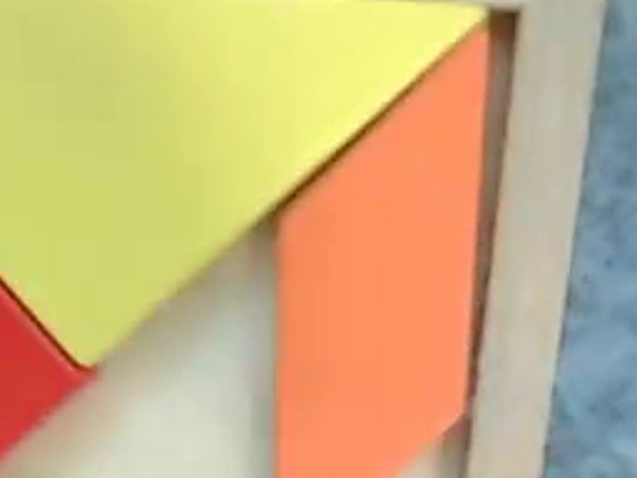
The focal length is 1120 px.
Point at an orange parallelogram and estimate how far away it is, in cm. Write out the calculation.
Position in the image: (371, 302)
Opposite edges: (276, 293), (477, 303)
Apparent size = √((477 − 276)² + (303 − 293)²) = 201 px
True size ≈ 2.6 cm
Depth = focal length × true size / apparent size = 1120 × 2.6 / 201 = 14.5 cm
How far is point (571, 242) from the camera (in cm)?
14.2
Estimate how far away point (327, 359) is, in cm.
14.7
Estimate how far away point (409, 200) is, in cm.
14.1
